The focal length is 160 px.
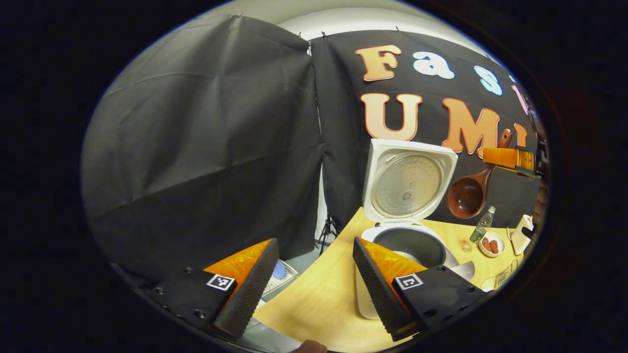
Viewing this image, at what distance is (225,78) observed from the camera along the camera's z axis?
0.396 metres

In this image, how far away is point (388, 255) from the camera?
4.01 inches

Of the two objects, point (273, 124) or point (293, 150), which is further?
point (293, 150)

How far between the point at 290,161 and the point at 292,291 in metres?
0.671

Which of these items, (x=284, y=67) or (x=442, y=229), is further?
(x=284, y=67)

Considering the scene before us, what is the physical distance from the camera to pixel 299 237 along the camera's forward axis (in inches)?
45.88

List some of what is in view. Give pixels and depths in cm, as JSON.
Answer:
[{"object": "pale wooden counter", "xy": [319, 298], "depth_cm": 29.9}]

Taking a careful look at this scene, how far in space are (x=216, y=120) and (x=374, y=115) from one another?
76.2 cm

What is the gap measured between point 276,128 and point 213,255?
685 mm

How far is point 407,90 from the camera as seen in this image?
0.563m

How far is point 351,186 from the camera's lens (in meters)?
1.060

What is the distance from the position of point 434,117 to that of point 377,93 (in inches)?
13.49

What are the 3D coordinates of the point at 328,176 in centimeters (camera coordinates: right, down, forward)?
(9.8, -2.8, 107.3)

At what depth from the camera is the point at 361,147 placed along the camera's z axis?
0.899 meters

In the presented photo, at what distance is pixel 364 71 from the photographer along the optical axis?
0.674 meters

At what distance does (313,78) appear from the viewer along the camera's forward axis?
837mm

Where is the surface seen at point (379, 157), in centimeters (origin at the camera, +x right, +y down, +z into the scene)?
(14.0, -5.5, 31.1)

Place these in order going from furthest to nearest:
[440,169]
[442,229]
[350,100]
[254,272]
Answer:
[350,100] > [442,229] > [440,169] > [254,272]
